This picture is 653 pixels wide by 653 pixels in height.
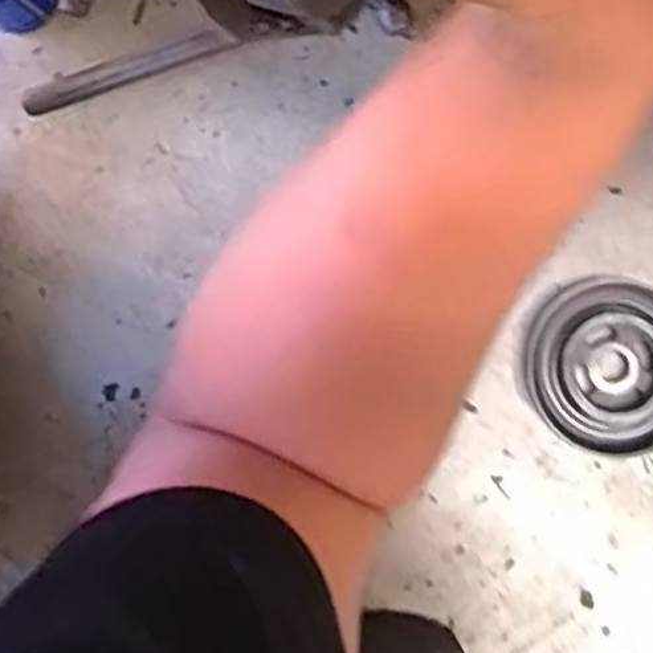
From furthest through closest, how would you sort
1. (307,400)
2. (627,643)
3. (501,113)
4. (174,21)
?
(174,21) > (627,643) > (307,400) > (501,113)

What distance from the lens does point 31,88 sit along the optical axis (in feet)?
2.593

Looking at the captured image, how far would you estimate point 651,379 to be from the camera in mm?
639

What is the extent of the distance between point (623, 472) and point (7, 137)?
0.600 metres

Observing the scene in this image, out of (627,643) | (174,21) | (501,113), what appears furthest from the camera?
(174,21)

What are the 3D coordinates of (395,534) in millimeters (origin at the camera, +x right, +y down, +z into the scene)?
(59, 162, 703)

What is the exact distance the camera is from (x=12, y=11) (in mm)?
759

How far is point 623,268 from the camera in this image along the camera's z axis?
2.219 feet

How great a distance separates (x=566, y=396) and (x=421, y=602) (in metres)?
0.197

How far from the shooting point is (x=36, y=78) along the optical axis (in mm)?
794

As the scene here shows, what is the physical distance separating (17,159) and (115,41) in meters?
0.134

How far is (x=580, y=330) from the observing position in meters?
0.639

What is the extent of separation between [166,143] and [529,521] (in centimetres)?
44.2

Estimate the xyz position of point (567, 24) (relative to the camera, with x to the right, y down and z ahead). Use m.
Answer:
(0.049, -0.061, 0.162)

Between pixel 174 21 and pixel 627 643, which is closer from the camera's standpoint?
pixel 627 643

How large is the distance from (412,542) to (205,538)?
0.457 meters

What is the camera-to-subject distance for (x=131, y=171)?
769 mm

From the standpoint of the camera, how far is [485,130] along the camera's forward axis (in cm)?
19.9

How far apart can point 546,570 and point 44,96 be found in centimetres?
58.5

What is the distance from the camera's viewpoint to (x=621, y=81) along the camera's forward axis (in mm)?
172

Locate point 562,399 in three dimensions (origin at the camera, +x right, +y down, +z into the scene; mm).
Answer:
(188, 57, 665)

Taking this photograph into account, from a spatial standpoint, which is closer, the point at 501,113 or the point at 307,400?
the point at 501,113
